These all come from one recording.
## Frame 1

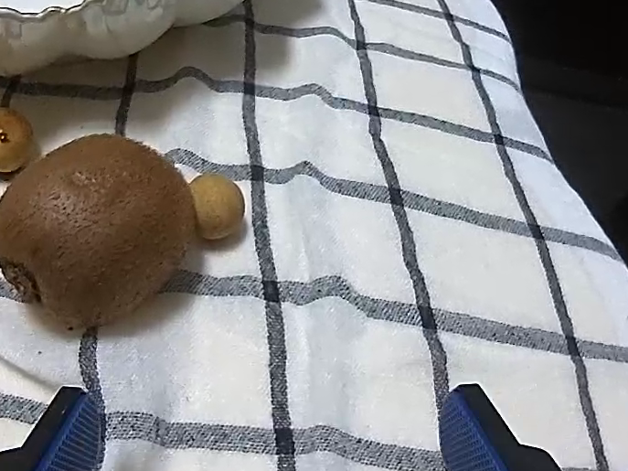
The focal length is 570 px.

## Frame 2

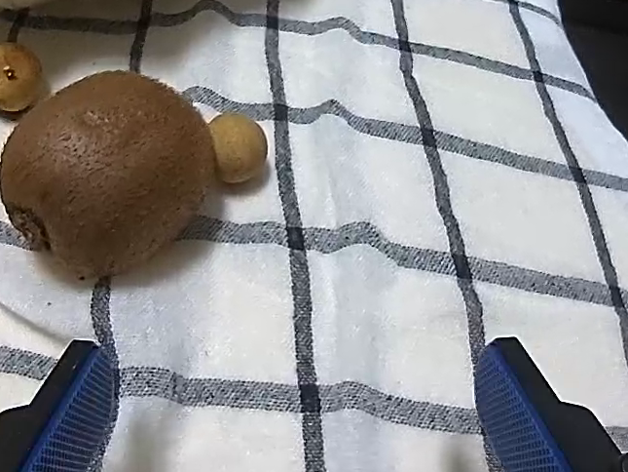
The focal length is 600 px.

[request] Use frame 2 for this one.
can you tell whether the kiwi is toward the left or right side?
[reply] left
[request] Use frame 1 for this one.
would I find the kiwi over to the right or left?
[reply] left
